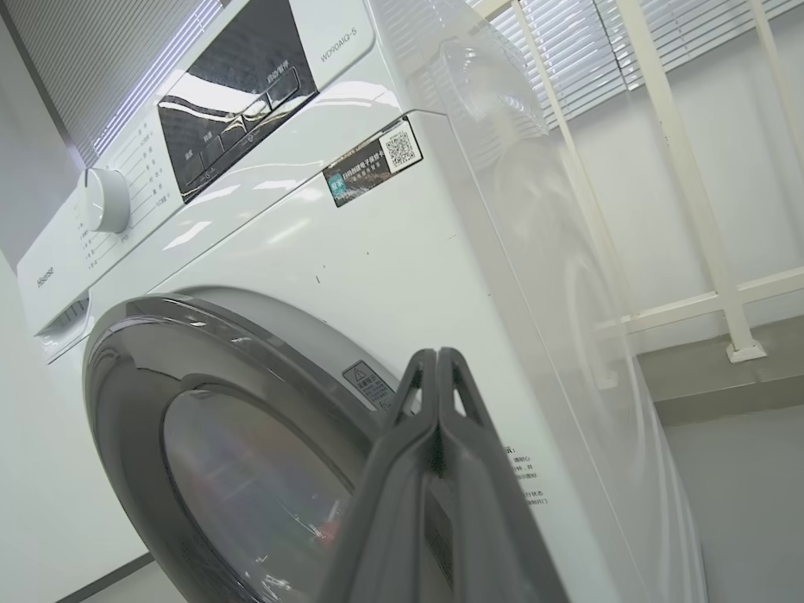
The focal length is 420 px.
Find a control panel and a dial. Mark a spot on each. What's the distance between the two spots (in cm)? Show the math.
Control panel: pixel (235, 85), depth ≈ 28.3 cm
Dial: pixel (106, 201), depth ≈ 34.2 cm
Offset in the image plane ≈ 14.7 cm
Depth offset = 34.2 − 28.3 = 5.9 cm
Distance = √(offset in the image plane² + depth offset²) = √(14.7² + 5.9²) = 15.8 cm
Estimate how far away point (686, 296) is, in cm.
101.4
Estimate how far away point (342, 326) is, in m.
0.28
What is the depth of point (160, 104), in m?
0.32
